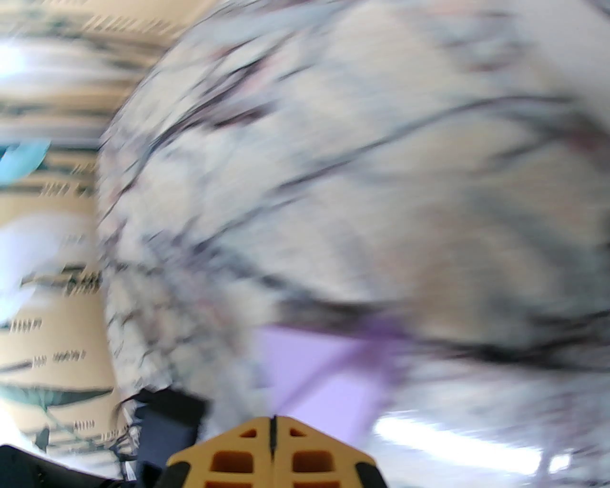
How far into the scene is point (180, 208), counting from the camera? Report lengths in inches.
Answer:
9.9 inches.
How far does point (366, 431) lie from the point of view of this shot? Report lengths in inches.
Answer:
5.0 inches.
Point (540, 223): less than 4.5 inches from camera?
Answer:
Yes.
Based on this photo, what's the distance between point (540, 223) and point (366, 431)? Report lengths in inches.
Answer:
4.6 inches.
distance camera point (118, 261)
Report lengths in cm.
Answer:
42.4 centimetres.
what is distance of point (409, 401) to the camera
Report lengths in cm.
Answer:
11.1 centimetres.
